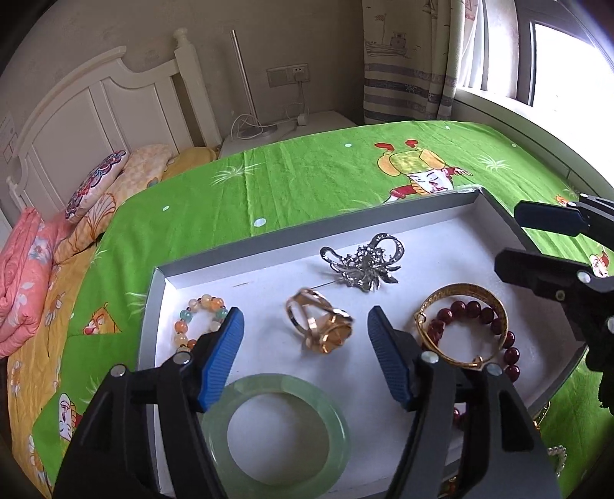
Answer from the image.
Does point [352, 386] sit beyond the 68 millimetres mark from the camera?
yes
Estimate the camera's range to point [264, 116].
around 899 millimetres
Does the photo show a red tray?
no
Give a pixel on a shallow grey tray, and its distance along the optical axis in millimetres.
[161, 292], 159 millimetres
